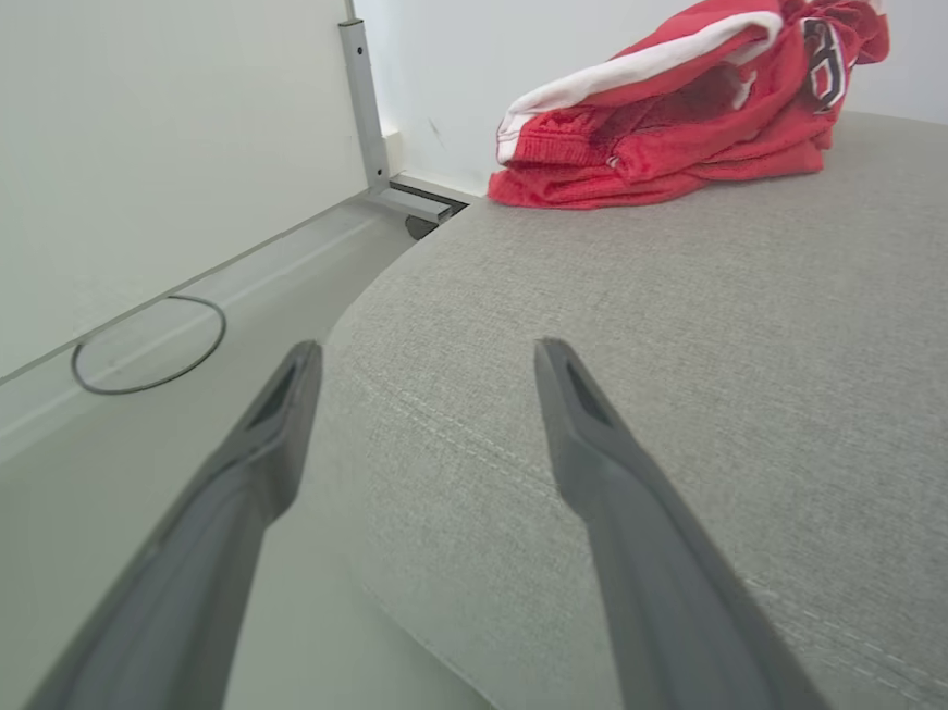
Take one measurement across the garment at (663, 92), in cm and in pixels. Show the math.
Real size ≈ 25.3 cm
Opposite edges: (500, 125), (888, 48)
Apparent size = √((888 - 500)² + (125 - 48)²) = 396 px
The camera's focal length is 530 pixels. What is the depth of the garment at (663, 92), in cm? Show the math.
Distance = focal length × real size / apparent size = 530 × 25.3 / 396 = 33.9 cm
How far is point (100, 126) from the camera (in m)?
0.658
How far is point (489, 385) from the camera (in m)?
0.265
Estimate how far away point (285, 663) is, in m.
0.436
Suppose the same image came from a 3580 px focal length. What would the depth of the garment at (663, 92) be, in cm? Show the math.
Distance = focal length × real size / apparent size = 3580 × 25.3 / 396 = 228.7 cm
